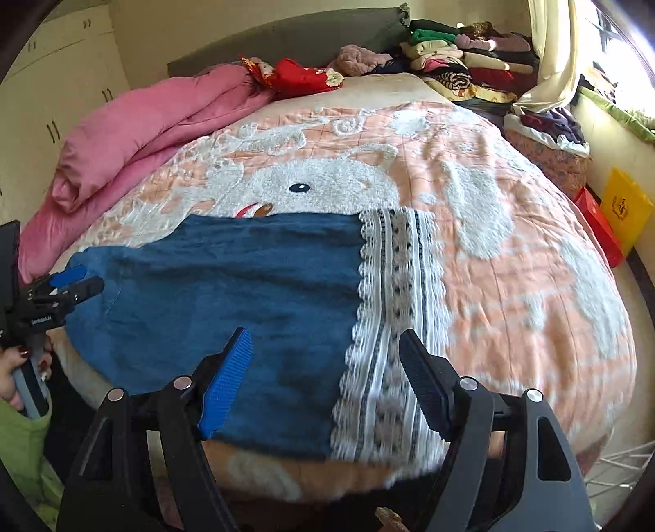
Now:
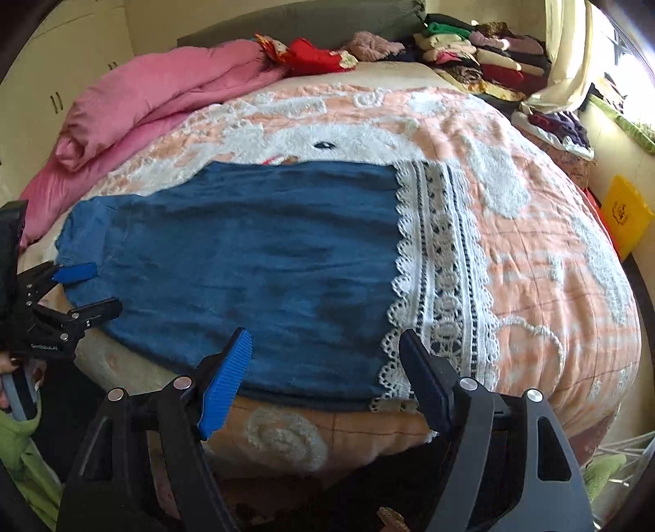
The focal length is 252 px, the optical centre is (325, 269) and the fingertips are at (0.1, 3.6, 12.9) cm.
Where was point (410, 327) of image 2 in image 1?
[358, 397]
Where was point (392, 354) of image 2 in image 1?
[340, 422]
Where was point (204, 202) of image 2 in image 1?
[181, 263]
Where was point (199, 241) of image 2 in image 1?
[180, 304]
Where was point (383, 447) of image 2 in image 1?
[346, 488]
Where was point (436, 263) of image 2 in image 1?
[392, 329]
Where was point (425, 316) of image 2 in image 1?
[372, 388]
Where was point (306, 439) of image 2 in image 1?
[280, 478]
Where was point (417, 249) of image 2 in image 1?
[376, 312]
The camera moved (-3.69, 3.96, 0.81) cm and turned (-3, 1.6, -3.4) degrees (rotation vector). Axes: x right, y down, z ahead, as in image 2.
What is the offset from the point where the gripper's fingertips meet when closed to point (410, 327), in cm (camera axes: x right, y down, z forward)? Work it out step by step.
Match in image 1: (358, 397)
Lens distortion: significant, but it mostly cancels in the depth
With the camera's turn undone = (358, 397) rotated by (3, -1.6, 3.4) degrees = (343, 382)
Parallax in x = 343 - 410 = -67 px
Pixels from centre = 343 - 325 = 18 px
Depth = (focal length × move right - pixels from centre × move ahead) / parallax = (252 × (-3.69) - 18 × 0.81) / (-67) = (-929.88 - 14.58) / (-67) = -944.46 / (-67) = 14.1 cm
Right of the camera ≈ 5.1 cm
Down from the camera ≈ 3.5 cm
Offset = (right, down, depth) - fingertips = (5.1, 3.5, 14.1) - (0.1, 3.6, 12.9) = (5.0, -0.1, 1.2) cm
Would the fingertips close on that exact spot? maybe
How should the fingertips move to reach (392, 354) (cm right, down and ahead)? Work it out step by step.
Match in image 1: (340, 422)
Lens distortion: significant, but it mostly cancels in the depth
With the camera's turn undone = (340, 422) rotated by (3, -1.6, 3.4) degrees = (324, 405)
Parallax in x = 324 - 392 = -68 px
Pixels from centre = 324 - 325 = -1 px
Depth = (focal length × move right - pixels from centre × move ahead) / parallax = (252 × (-3.69) - (-1) × 0.81) / (-68) = (-929.88 - (-0.81)) / (-68) = -929.07 / (-68) = 13.7 cm
Right of the camera ≈ 3.9 cm
Down from the camera ≈ 5.0 cm
Offset = (right, down, depth) - fingertips = (3.9, 5.0, 13.7) - (0.1, 3.6, 12.9) = (3.8, 1.4, 0.8) cm
Would the fingertips close on that exact spot? maybe
